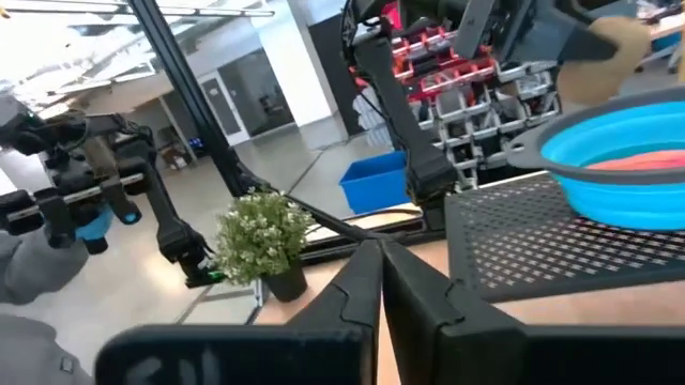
At what distance from the camera does the surface at (280, 51) appear? About 517 centimetres
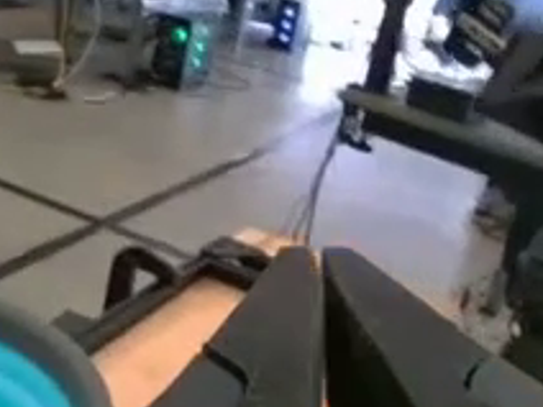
At what distance from the camera does the surface at (265, 159) appear? About 434 centimetres
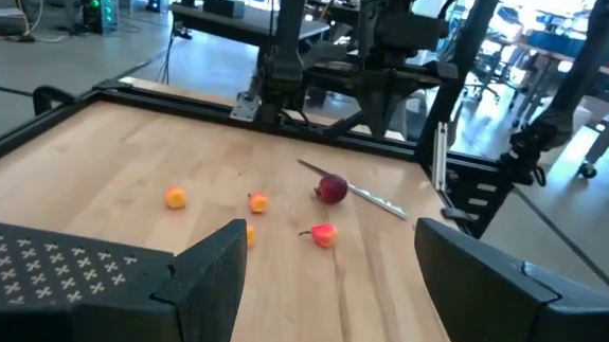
At what distance from the camera does the surface at (263, 43) appear? About 111 centimetres
